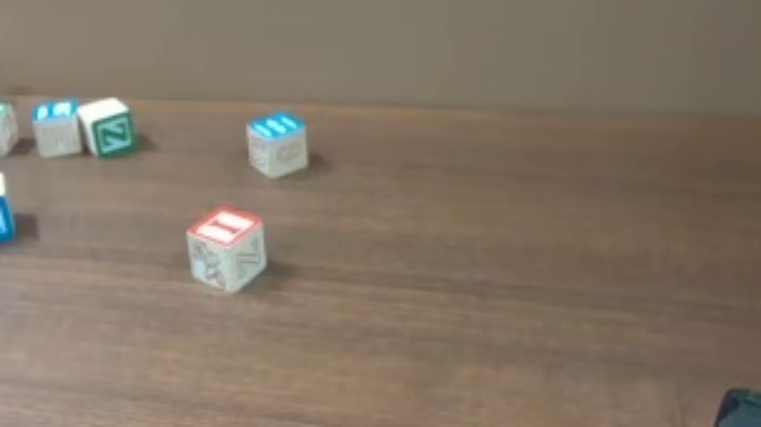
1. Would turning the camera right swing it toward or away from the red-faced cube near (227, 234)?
Away from
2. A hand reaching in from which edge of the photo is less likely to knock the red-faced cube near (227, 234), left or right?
Right
